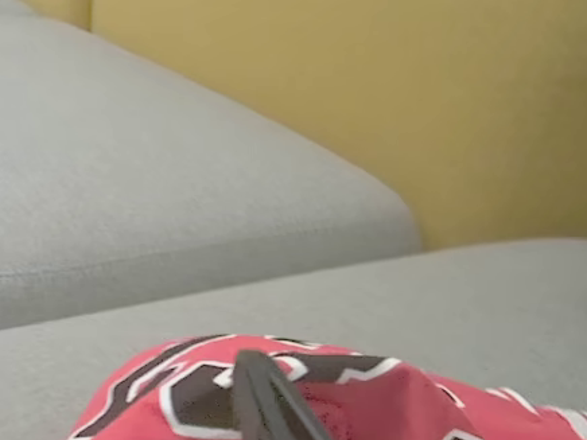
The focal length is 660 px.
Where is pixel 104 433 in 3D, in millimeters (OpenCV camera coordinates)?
(-47, 55, 159)

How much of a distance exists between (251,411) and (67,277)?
453 millimetres

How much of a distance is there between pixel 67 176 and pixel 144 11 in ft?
2.625

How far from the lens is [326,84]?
0.943m

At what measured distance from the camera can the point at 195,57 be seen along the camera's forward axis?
118.3cm

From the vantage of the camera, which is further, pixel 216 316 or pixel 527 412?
pixel 216 316

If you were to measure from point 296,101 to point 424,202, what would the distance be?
0.254 m

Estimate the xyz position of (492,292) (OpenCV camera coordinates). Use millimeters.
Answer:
(136, 54, 518)

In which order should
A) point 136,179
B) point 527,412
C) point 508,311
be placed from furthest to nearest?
point 136,179, point 508,311, point 527,412

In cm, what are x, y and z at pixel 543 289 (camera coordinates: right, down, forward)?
(17.5, 5.4, 54.1)

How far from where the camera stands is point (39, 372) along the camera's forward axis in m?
0.323

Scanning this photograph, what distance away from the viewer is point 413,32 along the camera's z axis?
0.837m

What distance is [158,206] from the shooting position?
606 mm

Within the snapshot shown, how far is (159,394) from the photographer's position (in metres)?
0.165

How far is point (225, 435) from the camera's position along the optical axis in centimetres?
16.3

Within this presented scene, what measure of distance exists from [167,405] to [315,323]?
26.6cm

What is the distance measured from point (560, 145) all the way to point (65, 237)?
50.9 centimetres

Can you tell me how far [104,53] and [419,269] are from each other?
0.790m

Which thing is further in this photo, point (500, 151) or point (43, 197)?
point (500, 151)

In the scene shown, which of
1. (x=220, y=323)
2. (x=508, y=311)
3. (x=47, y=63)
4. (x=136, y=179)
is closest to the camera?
(x=220, y=323)

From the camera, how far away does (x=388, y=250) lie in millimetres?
746

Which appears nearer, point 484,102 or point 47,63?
point 484,102

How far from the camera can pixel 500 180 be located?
0.783 meters
